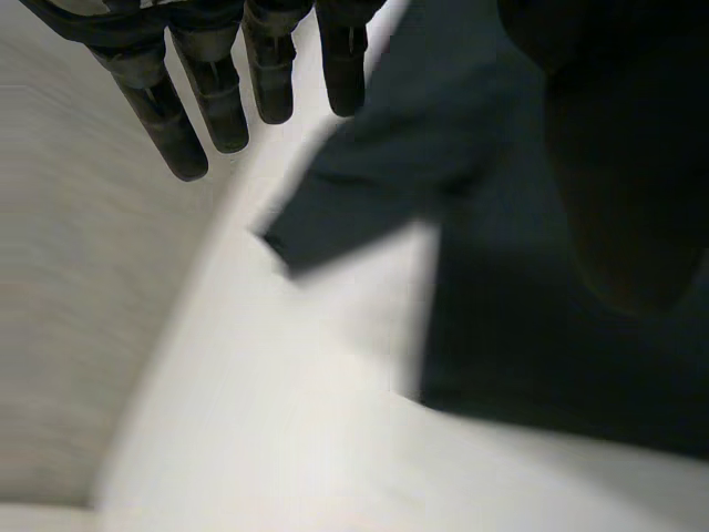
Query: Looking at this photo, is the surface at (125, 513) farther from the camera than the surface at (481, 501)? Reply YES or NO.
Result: YES
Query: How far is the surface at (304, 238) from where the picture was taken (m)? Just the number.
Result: 0.444
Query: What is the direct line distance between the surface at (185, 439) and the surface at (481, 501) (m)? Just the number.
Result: 0.355
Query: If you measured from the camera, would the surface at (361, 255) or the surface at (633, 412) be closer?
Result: surface at (633, 412)
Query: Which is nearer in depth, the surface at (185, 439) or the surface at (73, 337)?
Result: surface at (185, 439)
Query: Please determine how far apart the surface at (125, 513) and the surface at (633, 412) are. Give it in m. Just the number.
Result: 0.550
